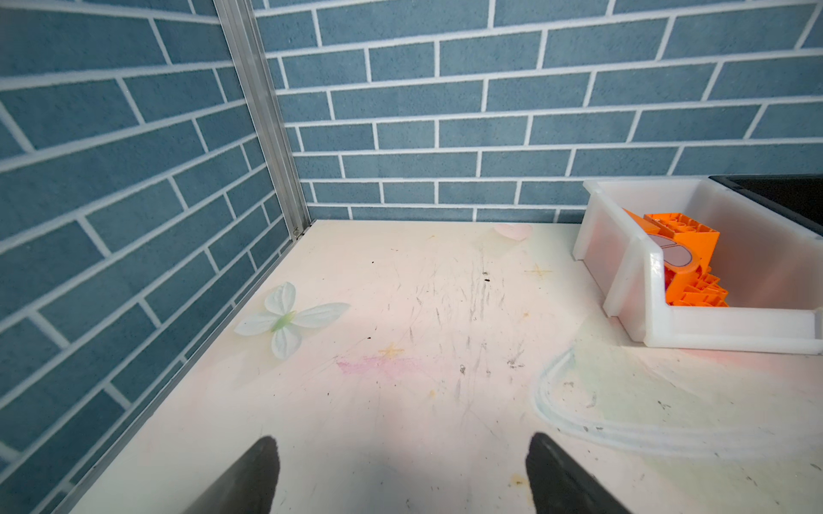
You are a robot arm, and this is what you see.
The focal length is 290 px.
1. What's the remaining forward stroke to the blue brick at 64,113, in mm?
207 mm
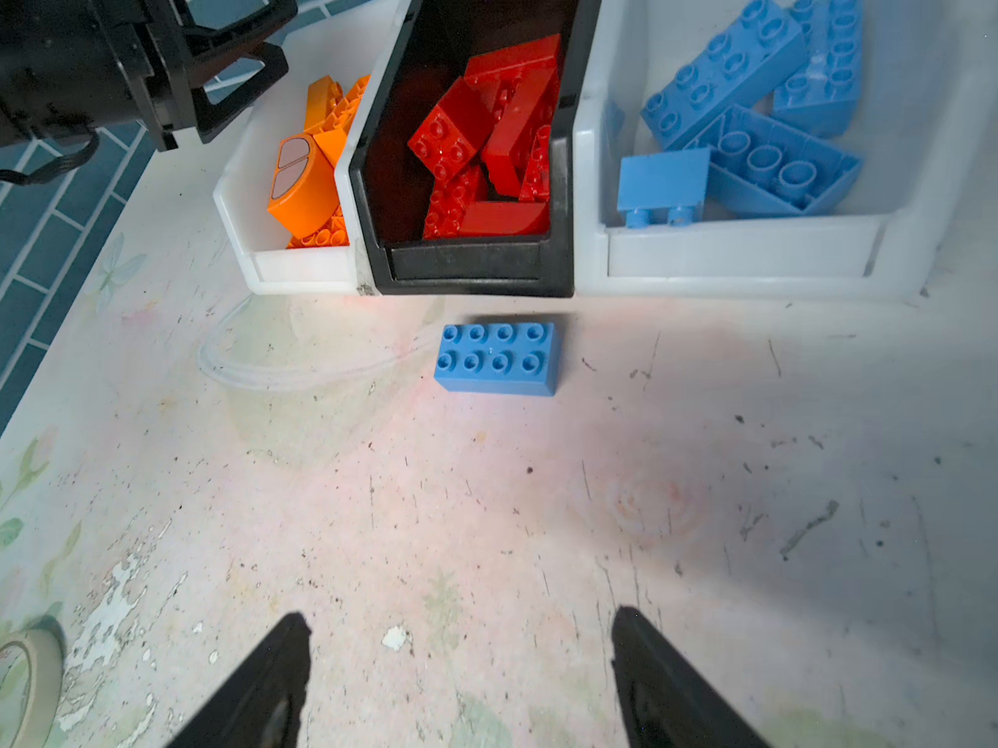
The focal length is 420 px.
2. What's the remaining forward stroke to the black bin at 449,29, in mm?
285 mm
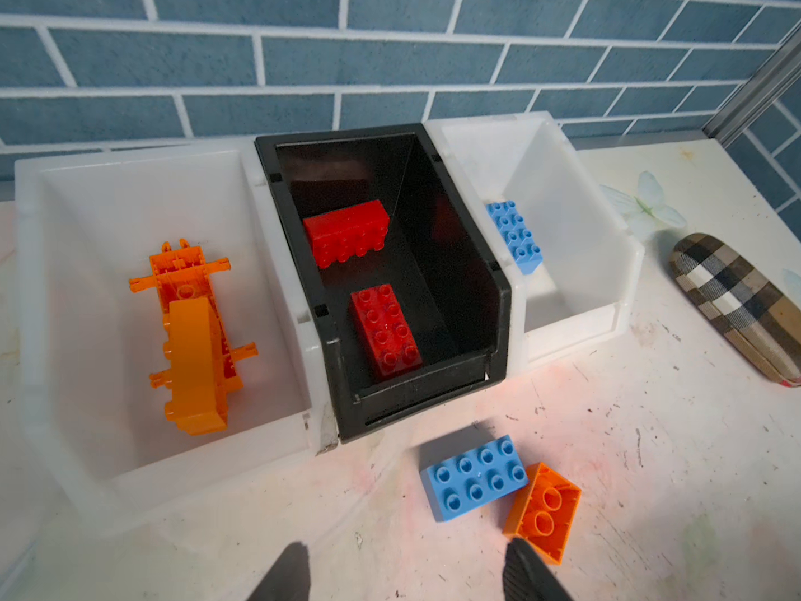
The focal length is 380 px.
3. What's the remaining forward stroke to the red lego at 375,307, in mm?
188 mm
